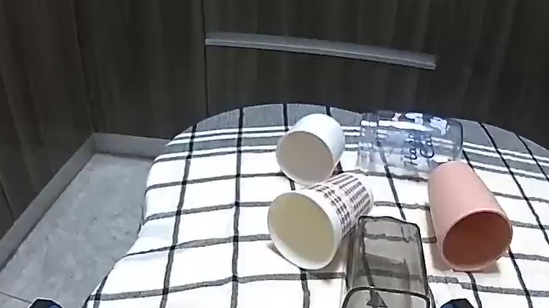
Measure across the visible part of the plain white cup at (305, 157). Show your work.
Actual size ≈ 8.3 cm
Endpoints: (287, 175), (339, 124)
Apparent size = sqrt((339 - 287)^2 + (175 - 124)^2) = 73 px
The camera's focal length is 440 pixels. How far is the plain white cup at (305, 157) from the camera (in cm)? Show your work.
Distance from the camera = focal length * actual size / apparent size = 440 * 8.3 / 73 = 50.0 cm
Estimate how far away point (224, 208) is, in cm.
46.6
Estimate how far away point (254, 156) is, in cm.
54.8
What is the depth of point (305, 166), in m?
0.491
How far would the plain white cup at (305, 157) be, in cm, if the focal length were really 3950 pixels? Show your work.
Distance from the camera = focal length * actual size / apparent size = 3950 * 8.3 / 73 = 449.1 cm
